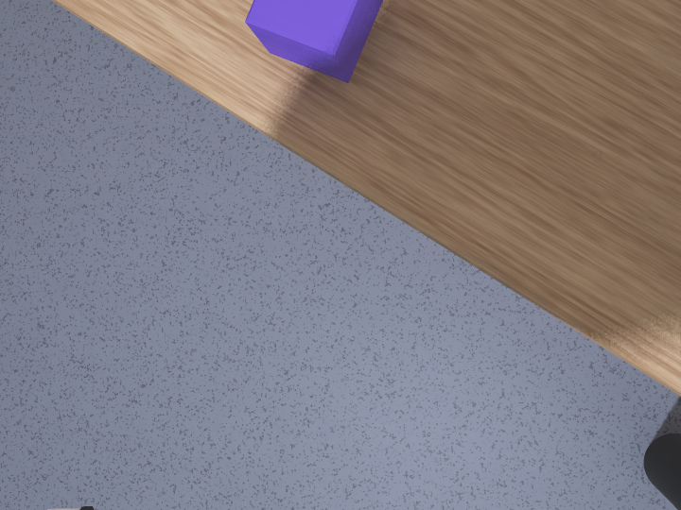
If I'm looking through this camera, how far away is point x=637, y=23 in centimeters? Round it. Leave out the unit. 19
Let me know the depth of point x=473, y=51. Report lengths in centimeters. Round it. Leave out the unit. 20
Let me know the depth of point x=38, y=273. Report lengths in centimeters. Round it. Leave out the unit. 111
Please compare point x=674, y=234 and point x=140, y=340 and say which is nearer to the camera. point x=674, y=234
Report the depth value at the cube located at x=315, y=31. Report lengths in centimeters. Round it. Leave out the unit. 18
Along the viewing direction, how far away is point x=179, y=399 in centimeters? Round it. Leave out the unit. 107
